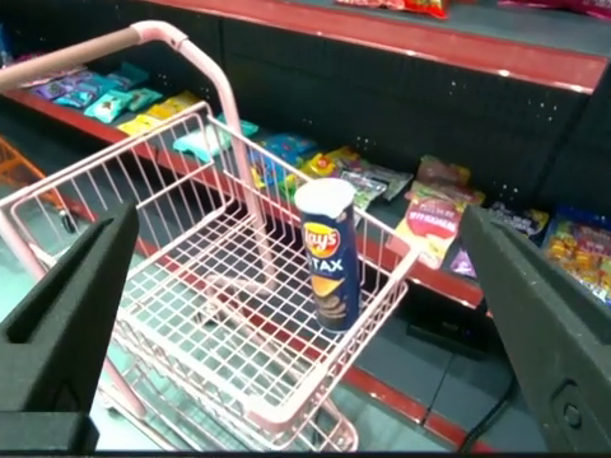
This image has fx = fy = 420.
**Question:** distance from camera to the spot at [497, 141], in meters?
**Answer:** Depth: 0.909 meters.

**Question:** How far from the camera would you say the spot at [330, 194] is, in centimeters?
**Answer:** Maybe 47.6 centimeters.

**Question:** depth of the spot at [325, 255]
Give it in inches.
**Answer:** The spot at [325, 255] sits about 19.1 inches away.

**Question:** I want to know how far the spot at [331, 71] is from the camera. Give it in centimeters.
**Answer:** Looks like 99.5 centimeters.

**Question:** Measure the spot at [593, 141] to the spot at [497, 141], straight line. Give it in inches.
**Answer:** About 6.4 inches apart.

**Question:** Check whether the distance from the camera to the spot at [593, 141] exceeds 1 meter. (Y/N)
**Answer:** N

